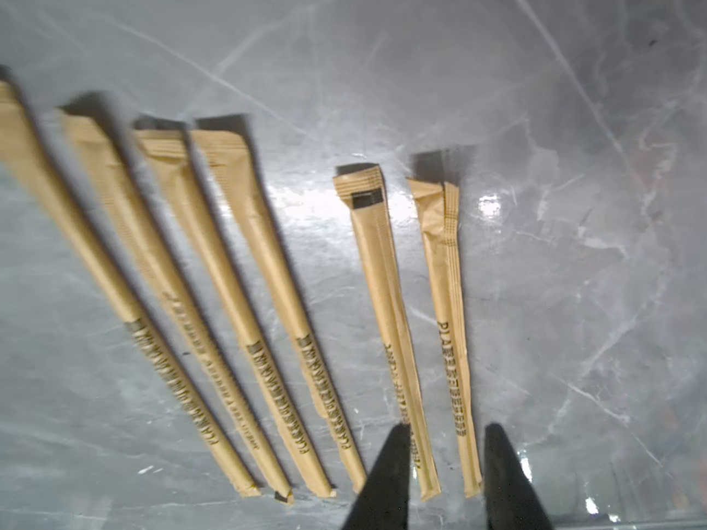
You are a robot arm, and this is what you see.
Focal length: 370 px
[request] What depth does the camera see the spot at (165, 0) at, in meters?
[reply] 0.096 m.
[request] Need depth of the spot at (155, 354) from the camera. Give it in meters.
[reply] 0.175 m.
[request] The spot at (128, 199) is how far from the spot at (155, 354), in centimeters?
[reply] 6.9 cm.
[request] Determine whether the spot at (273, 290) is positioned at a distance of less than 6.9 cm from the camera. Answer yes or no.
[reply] No.
